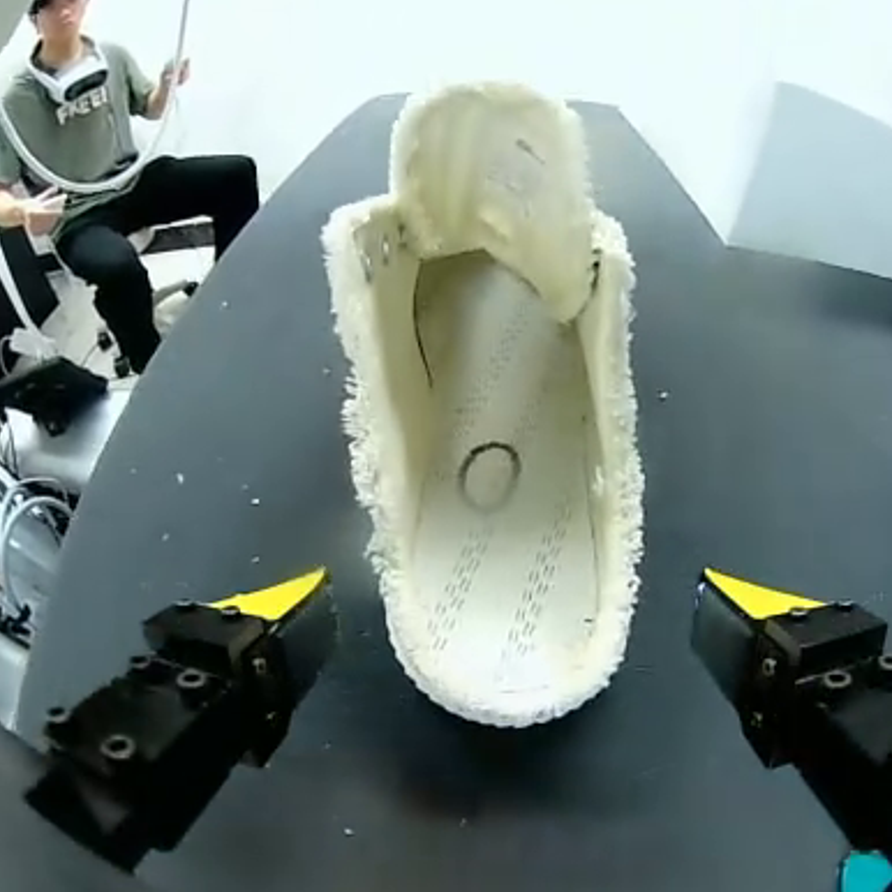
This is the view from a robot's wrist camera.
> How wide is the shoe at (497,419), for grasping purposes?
7.8 centimeters
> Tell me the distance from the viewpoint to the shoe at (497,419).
19.9 centimeters
